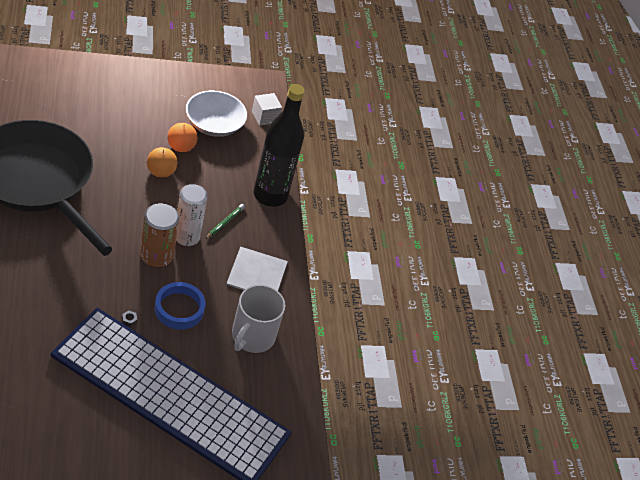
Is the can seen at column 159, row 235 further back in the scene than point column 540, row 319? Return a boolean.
False
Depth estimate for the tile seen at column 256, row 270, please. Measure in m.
Roughly 2.00 m
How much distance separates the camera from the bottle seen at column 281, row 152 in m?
Roughly 2.01 m
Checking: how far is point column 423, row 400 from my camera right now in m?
Roughly 2.93 m
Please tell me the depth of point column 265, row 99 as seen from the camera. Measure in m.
Roughly 2.27 m
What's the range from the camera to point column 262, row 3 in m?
Roughly 4.00 m
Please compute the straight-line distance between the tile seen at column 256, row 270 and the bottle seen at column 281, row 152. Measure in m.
Roughly 0.24 m
